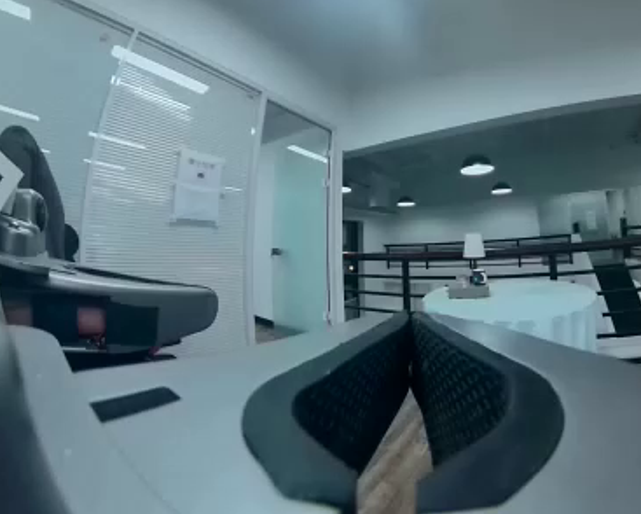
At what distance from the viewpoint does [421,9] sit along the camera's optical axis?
181.0 cm

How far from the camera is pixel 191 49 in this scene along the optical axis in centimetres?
157.7

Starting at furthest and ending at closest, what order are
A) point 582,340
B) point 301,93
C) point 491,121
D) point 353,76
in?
point 353,76
point 301,93
point 491,121
point 582,340

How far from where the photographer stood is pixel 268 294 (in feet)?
11.566

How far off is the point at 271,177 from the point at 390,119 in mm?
1687

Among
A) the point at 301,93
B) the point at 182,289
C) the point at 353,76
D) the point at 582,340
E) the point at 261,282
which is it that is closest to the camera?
the point at 182,289

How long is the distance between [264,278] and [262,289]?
0.476 feet

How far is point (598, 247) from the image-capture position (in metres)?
1.283

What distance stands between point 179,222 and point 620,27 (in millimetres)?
3888

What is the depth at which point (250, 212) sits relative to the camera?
213.9 centimetres

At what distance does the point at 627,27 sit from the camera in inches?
25.08

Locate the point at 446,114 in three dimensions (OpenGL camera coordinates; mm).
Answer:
(1106, 1301, -2000)

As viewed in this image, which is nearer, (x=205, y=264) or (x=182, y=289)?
(x=182, y=289)

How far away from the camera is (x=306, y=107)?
2434 mm

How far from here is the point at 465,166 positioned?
10.687 feet

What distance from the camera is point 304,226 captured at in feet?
9.834

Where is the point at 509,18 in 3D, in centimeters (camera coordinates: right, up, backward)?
(164.2, 224.0, -139.7)

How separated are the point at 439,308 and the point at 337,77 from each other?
9.026ft

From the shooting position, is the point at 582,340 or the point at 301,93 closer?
the point at 582,340

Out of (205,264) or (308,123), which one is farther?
(308,123)

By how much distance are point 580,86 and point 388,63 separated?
2.073 m

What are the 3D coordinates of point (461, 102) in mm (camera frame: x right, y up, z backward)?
(1227, 1393, -1882)

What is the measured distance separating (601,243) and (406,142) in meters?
2.053
